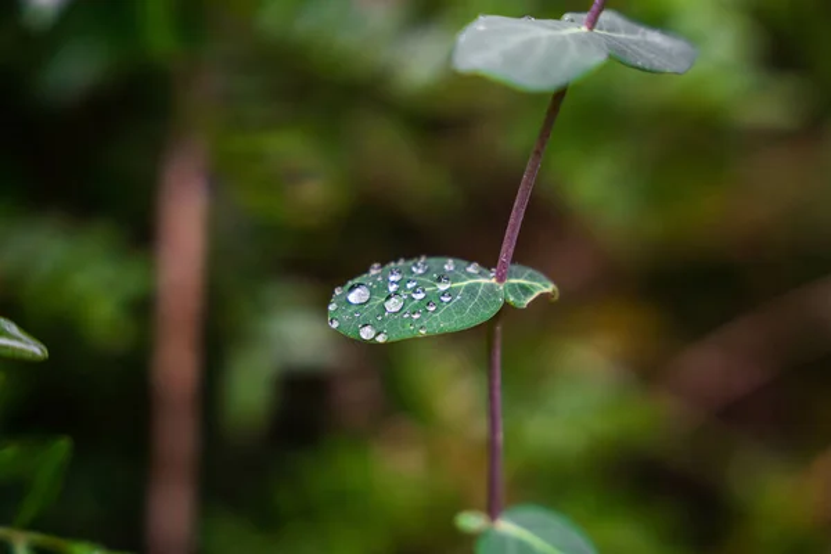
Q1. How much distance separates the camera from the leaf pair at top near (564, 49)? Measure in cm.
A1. 26 cm

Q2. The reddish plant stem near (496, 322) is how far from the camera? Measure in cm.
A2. 29 cm

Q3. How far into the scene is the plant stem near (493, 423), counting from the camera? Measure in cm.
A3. 30 cm

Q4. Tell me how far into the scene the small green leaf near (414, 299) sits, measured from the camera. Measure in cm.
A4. 28 cm

